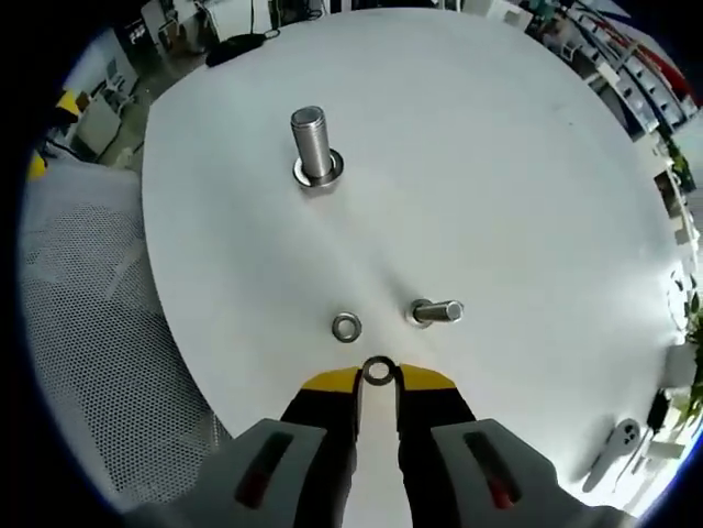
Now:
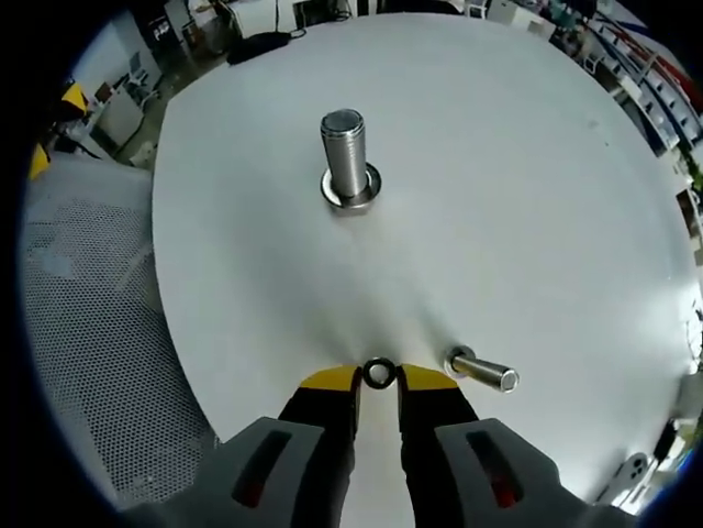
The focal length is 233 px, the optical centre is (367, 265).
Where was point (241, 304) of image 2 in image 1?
[227, 279]
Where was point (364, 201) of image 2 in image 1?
[329, 181]
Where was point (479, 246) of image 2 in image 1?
[435, 216]
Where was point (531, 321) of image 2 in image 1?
[491, 282]
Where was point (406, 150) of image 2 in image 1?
[368, 136]
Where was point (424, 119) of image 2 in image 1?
[386, 108]
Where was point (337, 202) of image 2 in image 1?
[307, 183]
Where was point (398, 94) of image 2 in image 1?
[362, 87]
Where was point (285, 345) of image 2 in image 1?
[267, 312]
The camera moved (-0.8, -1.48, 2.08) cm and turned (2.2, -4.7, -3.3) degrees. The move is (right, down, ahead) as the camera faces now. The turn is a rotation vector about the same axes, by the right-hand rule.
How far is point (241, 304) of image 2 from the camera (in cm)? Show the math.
Same point in image 1: (227, 279)
Lens distortion: too large to triangulate
Depth by eye ~ 13.6 cm
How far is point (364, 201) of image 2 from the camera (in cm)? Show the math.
Same point in image 1: (329, 181)
Lens distortion: small
Without the rotation = (329, 181) rotated by (-2.2, 4.7, 3.3) degrees = (353, 190)
Disparity in x = 353 - 364 = -11 px
Pixels from centre = 353 - 367 = -14 px
Depth = (focal length * move right - pixels from centre * move ahead) / disparity = (233 * (-0.8) - (-14) * 2.08) / (-11) = (-186.4 - (-29.12)) / (-11) = -157.28 / (-11) = 14.3 cm
